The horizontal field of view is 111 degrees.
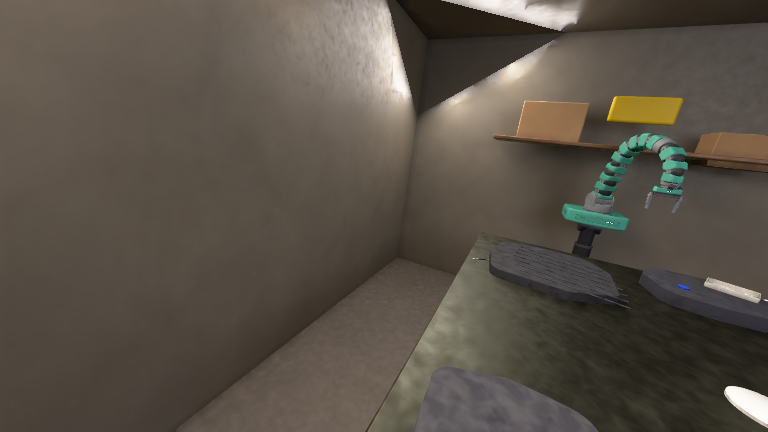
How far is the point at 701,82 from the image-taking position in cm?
194.1

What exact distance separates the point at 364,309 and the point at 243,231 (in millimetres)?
1287

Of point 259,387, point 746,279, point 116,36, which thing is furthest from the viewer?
point 746,279

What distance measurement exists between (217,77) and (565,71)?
2596 mm

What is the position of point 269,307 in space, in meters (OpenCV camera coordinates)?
(-0.673, 0.537, 1.582)

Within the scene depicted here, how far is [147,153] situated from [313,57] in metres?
0.944

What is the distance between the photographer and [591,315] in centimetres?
116.1

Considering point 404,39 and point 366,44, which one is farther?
point 404,39

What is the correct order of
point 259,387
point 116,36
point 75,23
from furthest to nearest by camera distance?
point 259,387, point 116,36, point 75,23

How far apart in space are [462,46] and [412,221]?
1.843m

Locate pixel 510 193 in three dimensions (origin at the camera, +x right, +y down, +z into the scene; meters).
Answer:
(1.241, -0.221, 2.643)

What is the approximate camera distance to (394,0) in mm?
2030

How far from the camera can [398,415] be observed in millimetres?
635

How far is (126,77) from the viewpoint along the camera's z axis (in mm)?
822

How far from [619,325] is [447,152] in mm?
2086

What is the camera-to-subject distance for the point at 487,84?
255.8 centimetres

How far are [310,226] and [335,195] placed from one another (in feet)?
0.992

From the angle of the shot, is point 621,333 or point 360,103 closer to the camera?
point 621,333

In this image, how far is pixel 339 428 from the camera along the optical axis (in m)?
1.312

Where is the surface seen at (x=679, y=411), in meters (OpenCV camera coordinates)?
(0.810, 0.536, 0.738)

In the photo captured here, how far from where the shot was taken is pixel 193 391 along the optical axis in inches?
49.73

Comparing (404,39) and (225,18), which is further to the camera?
(404,39)

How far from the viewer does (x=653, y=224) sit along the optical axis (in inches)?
86.77
